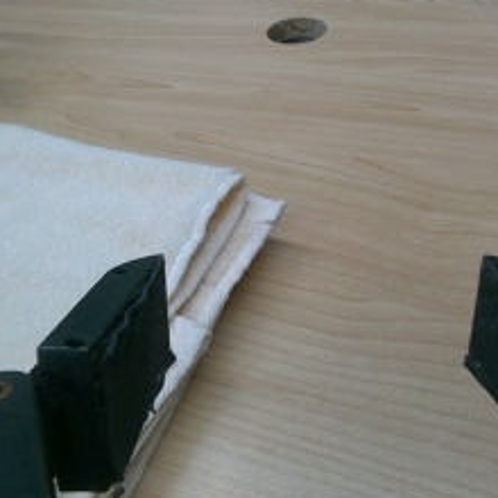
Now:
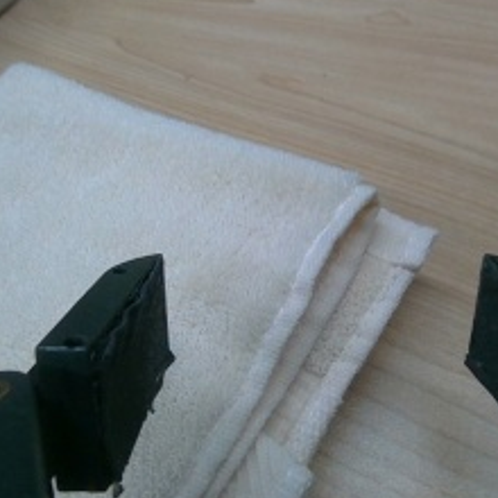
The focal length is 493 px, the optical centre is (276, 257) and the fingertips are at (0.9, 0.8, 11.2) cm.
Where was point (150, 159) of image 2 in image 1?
[100, 172]
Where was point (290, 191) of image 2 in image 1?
[192, 182]
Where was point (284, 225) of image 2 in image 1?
[187, 200]
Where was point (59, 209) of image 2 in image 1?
[36, 206]
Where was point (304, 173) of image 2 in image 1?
[200, 171]
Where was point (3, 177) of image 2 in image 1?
out of view
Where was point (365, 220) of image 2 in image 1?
[239, 196]
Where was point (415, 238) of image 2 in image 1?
[272, 207]
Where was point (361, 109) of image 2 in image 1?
[246, 149]
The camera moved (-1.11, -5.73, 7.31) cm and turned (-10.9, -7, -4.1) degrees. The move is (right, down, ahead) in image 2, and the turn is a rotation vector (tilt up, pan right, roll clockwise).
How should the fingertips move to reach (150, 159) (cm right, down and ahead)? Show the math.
In image 1: (100, 172)
Lens distortion: small
Without the rotation = (100, 172) rotated by (10.9, 7, 4.1) degrees = (168, 65)
Parallax in y = 65 - 159 = -94 px
Pixels from centre = 65 - 257 = -192 px
Depth = (focal length × move down - pixels from centre × move ahead) / parallax = (493 × (-5.73) - (-192) × 7.31) / (-94) = (-2824.89 - (-1403.52)) / (-94) = -1421.37 / (-94) = 15.1 cm
Right of the camera = (x - centre x) × depth / focal length = (150 - 276) × 15.1 / 493 = -3.9 cm
Down from the camera = (y - centre y) × depth / focal length = (159 - 257) × 15.1 / 493 = -3.0 cm
Offset = (right, down, depth) - fingertips = (-3.9, -3.0, 15.1) - (0.9, 0.8, 11.2) = (-4.8, -3.8, 3.9) cm
Between the fingers? no
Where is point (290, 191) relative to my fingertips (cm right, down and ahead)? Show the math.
In image 1: (192, 182)
Lens distortion: small
Without the rotation = (192, 182) rotated by (10.9, 7, 4.1) degrees = (260, 80)
Parallax in y = 80 - 191 = -111 px
Pixels from centre = 80 - 257 = -177 px
Depth = (focal length × move down - pixels from centre × move ahead) / parallax = (493 × (-5.73) - (-177) × 7.31) / (-111) = (-2824.89 - (-1293.87)) / (-111) = -1531.02 / (-111) = 13.8 cm
Right of the camera = (x - centre x) × depth / focal length = (290 - 276) × 13.8 / 493 = 0.4 cm
Down from the camera = (y - centre y) × depth / focal length = (191 - 257) × 13.8 / 493 = -1.8 cm
Offset = (right, down, depth) - fingertips = (0.4, -1.8, 13.8) - (0.9, 0.8, 11.2) = (-0.5, -2.6, 2.6) cm
Between the fingers? no
